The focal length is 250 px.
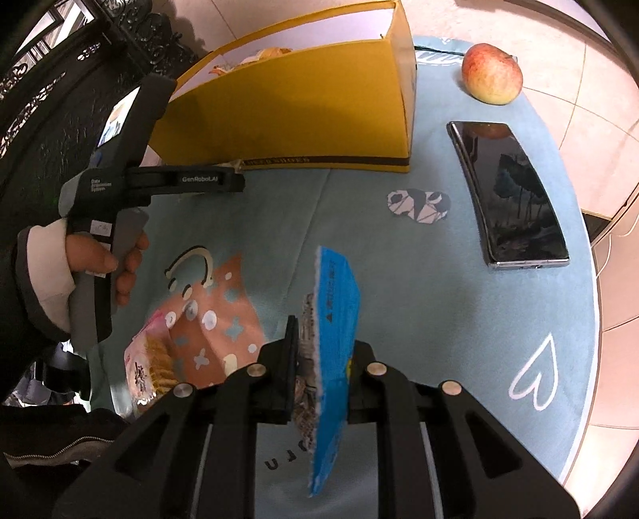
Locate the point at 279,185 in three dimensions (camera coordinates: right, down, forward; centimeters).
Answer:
(-3.7, -7.5, 23.1)

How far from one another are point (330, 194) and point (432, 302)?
0.122m

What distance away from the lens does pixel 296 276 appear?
184mm

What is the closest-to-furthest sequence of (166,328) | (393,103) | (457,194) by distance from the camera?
(393,103) < (457,194) < (166,328)

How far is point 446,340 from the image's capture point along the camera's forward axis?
12.9cm

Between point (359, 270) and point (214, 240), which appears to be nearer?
point (359, 270)

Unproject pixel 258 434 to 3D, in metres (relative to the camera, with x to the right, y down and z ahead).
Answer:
(-0.042, 0.124, 0.141)

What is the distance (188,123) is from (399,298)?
0.252 m

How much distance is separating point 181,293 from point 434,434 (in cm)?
23.8

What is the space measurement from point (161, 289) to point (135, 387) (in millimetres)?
114

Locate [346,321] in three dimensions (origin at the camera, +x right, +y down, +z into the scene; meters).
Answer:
(0.012, 0.024, 0.095)

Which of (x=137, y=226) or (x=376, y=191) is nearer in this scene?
(x=137, y=226)

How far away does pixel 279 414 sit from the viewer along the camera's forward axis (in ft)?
0.214

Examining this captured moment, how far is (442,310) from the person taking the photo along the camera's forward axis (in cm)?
13.8

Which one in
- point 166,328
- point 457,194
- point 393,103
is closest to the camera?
point 393,103

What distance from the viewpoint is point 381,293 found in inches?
6.19

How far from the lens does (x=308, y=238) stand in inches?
7.66

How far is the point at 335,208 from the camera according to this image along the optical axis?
0.649ft

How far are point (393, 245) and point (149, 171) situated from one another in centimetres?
17.6

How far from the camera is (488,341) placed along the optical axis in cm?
11.9

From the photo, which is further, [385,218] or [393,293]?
[385,218]

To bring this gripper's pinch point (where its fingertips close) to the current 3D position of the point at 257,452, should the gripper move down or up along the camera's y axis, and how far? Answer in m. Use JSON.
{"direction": "down", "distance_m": 0.101}

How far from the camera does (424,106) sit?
219mm

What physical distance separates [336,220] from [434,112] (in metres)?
0.174

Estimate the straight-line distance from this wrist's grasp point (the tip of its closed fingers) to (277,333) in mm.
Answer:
53

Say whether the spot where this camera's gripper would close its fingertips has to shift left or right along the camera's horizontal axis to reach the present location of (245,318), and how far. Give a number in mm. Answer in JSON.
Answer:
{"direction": "left", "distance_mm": 58}

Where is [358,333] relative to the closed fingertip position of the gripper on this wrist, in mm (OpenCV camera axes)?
(26, 10, 22)
